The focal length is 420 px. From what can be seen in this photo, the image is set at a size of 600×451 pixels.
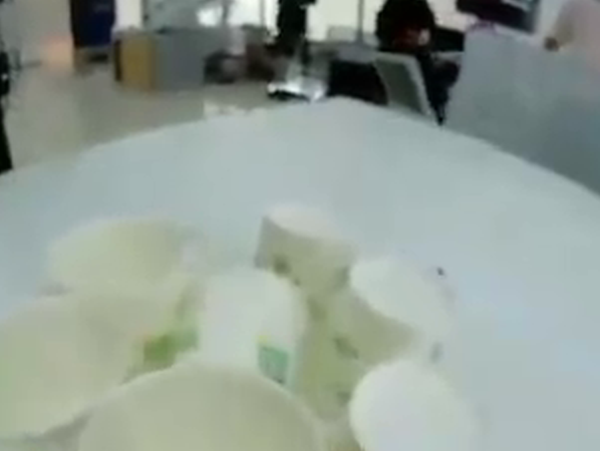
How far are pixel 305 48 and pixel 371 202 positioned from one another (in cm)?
490.7

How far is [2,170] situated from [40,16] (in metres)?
5.49

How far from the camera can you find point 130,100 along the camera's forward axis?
4318 millimetres

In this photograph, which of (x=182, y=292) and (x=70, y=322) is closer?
(x=70, y=322)

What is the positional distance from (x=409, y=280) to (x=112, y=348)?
137 millimetres

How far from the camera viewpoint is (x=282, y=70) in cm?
501.3

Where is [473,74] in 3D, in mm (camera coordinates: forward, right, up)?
(873, 411, 345)

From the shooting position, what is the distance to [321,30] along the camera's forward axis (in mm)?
5161

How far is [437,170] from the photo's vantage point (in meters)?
0.63

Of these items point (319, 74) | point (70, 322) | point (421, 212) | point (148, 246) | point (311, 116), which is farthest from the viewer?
point (319, 74)

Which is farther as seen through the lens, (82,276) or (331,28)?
(331,28)

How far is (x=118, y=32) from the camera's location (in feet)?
14.96

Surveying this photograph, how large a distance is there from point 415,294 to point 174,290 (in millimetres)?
110

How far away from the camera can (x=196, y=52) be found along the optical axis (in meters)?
4.76

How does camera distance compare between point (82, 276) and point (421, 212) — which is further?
point (421, 212)

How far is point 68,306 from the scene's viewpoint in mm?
151

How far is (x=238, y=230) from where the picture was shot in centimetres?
38.6

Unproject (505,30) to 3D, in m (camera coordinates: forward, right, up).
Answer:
(2.378, 1.437, 1.299)

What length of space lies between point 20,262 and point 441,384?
0.33 metres

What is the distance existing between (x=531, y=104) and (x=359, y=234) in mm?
666

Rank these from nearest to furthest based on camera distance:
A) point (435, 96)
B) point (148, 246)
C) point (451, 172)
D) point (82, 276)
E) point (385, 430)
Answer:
point (385, 430) → point (82, 276) → point (148, 246) → point (451, 172) → point (435, 96)

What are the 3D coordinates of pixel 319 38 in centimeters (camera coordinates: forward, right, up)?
(502.0, 36.0, 234.9)

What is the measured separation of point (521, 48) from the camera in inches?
31.58
